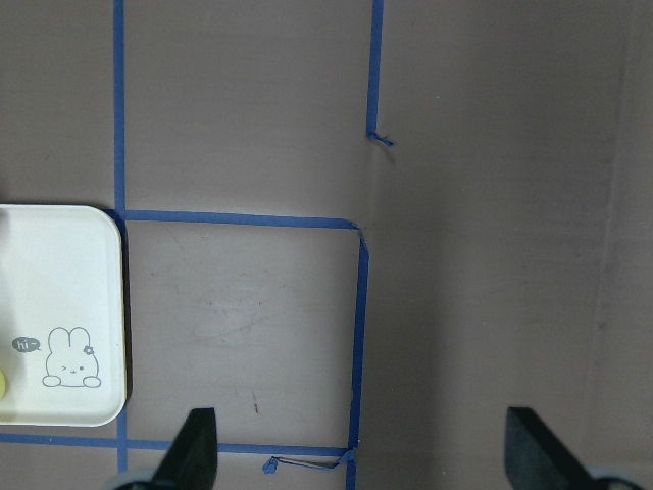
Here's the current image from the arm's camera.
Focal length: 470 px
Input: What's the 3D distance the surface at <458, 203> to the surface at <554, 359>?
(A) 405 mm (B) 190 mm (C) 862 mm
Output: (B) 190 mm
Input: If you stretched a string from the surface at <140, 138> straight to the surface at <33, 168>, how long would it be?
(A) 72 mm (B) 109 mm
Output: (B) 109 mm
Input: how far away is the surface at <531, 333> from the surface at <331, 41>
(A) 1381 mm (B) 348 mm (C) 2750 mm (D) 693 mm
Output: (B) 348 mm
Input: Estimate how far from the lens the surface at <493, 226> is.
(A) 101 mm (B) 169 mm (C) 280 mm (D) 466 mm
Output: (D) 466 mm
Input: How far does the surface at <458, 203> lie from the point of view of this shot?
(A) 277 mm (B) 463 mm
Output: (B) 463 mm
